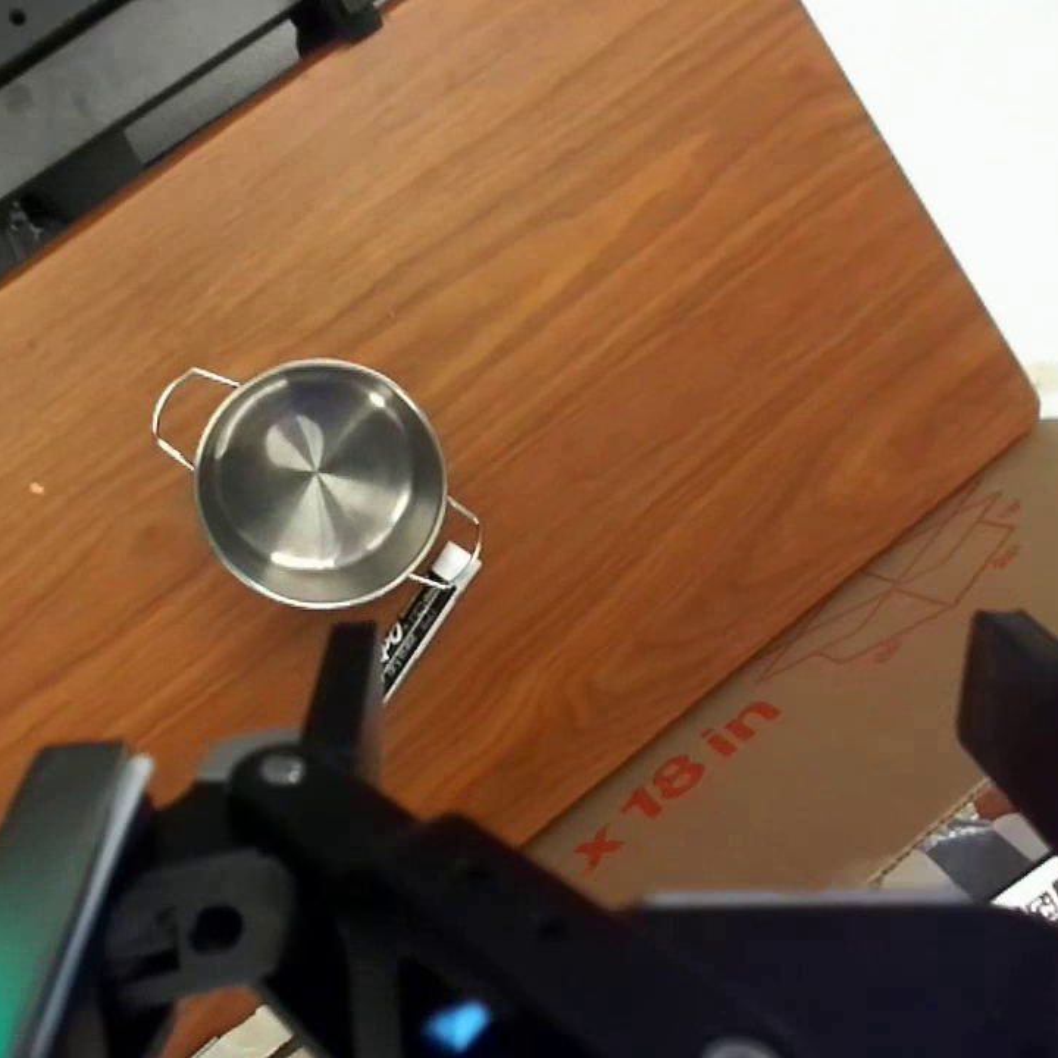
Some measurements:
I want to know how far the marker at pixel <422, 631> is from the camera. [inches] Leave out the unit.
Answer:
18.9
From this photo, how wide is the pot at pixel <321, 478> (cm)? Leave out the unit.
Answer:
9.7
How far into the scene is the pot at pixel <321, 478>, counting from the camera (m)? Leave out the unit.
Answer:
0.467
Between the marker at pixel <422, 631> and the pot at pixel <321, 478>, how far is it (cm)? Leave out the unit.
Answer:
8.1
